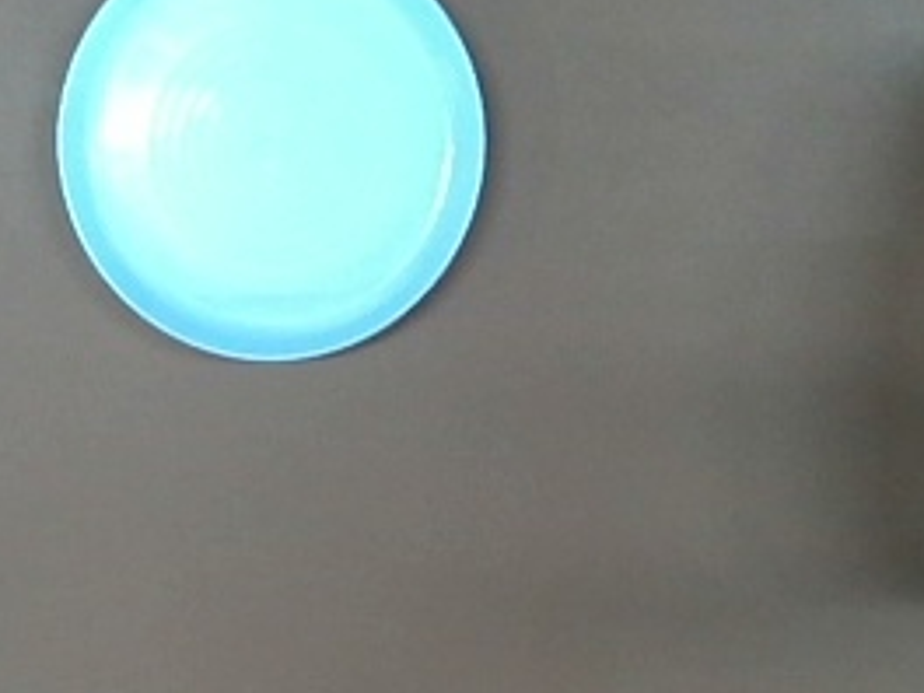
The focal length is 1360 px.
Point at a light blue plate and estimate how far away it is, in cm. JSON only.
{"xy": [274, 120], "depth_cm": 59.5}
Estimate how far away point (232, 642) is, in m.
0.65
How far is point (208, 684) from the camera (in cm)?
65.6
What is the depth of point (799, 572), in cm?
63.6
